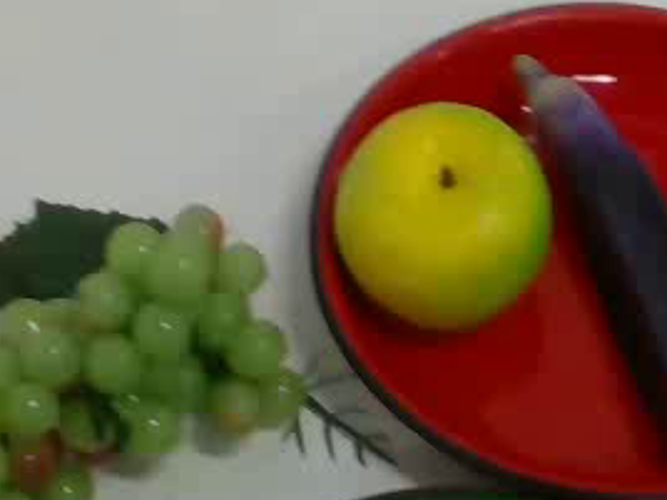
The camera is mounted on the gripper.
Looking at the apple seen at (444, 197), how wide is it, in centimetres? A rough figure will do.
8 cm wide.
